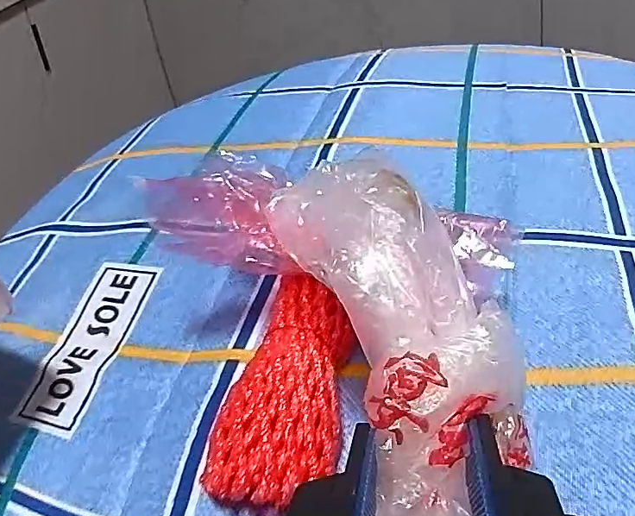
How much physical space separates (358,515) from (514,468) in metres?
0.03

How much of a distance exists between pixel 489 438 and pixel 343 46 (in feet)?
4.83

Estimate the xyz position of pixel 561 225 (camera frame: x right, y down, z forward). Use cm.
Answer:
(11.1, -1.6, 22.6)

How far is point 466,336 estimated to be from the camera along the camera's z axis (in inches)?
4.89

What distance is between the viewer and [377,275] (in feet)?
0.46

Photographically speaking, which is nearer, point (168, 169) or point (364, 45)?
point (168, 169)

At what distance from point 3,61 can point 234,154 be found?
1.29 m

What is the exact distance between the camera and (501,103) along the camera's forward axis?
32.3 centimetres

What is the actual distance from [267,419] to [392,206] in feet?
0.24

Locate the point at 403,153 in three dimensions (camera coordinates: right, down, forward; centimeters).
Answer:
(4.7, -6.0, 29.6)

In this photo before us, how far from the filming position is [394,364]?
0.12 m

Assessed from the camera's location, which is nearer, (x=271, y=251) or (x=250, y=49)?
(x=271, y=251)

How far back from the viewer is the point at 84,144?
153.0 cm

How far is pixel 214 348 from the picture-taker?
0.688 ft

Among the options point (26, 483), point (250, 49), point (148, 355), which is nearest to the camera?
point (26, 483)

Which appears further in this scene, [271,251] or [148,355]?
[148,355]

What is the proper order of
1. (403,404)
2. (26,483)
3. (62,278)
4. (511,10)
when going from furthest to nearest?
(511,10)
(62,278)
(26,483)
(403,404)

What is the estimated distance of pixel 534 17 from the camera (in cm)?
112.8

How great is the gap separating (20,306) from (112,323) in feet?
0.22

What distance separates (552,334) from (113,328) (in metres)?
0.19

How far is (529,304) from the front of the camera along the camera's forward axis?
0.20 meters

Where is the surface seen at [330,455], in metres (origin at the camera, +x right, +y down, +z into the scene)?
(0.003, 0.057, 0.148)

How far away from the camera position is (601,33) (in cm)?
106.8
